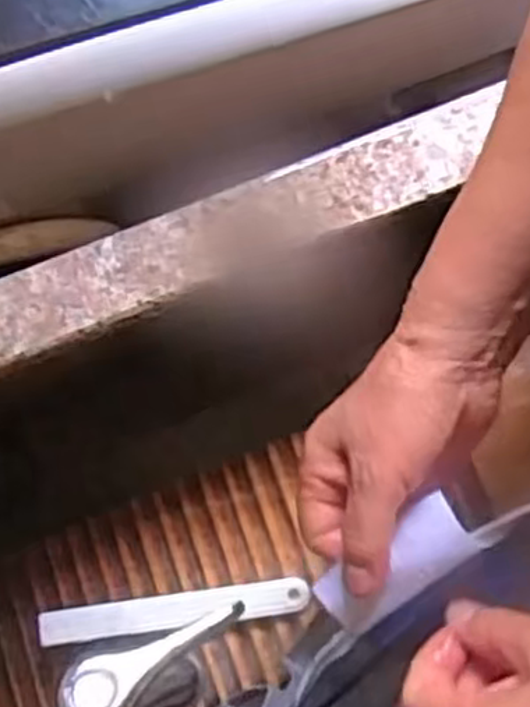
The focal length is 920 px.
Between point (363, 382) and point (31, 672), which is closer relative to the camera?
point (363, 382)

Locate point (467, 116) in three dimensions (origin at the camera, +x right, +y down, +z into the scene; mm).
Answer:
(102, -119, 456)

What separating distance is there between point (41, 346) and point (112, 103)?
4.72 inches

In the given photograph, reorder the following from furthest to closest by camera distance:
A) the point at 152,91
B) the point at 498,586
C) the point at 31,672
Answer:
1. the point at 31,672
2. the point at 498,586
3. the point at 152,91

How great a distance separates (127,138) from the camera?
44.2 cm

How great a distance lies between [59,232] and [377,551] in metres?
0.23

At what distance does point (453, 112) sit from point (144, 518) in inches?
12.30

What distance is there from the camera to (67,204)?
48.4 cm

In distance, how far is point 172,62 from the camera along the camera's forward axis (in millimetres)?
404

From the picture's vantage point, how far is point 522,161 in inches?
14.23

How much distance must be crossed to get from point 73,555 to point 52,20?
34.1 centimetres

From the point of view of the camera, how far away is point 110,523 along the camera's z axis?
592 millimetres

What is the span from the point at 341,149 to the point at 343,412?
0.13m

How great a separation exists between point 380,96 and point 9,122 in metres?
0.20

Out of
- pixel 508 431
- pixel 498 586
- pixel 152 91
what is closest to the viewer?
pixel 152 91

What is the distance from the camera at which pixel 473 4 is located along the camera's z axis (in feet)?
1.44

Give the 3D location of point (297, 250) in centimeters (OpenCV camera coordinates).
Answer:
(1.6, -5.1, 44.9)

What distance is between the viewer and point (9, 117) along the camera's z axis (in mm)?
395

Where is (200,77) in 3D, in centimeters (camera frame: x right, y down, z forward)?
(-3.0, -12.7, 41.7)

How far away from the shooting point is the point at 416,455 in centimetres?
39.6

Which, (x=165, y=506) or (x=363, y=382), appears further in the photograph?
(x=165, y=506)

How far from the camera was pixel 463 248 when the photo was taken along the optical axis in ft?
1.25

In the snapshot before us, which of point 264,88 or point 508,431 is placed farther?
point 508,431
